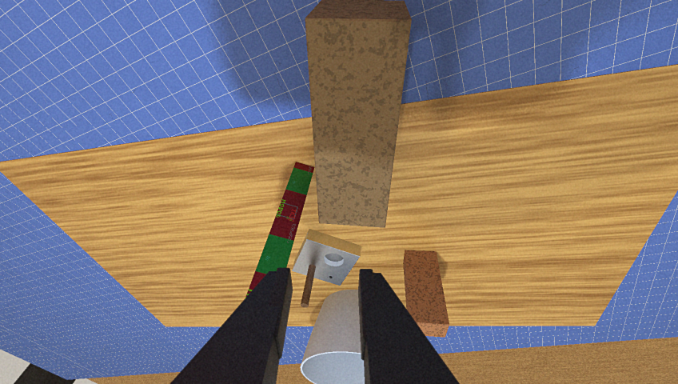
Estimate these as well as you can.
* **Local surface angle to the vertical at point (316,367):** 9 deg
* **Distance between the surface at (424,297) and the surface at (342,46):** 9 inches
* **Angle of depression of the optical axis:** 50 deg
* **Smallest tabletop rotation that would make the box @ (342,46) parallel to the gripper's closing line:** 89 deg
